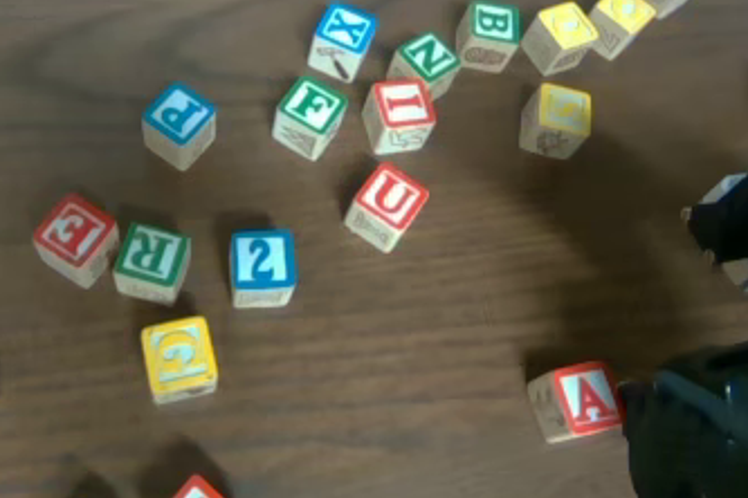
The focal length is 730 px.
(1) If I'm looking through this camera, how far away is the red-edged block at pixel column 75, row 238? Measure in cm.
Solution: about 35.0cm
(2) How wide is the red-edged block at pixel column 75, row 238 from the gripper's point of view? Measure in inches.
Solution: about 1.4in
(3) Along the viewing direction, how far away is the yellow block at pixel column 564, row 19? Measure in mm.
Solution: about 447mm
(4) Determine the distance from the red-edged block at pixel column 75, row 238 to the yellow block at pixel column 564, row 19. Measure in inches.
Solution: about 12.5in
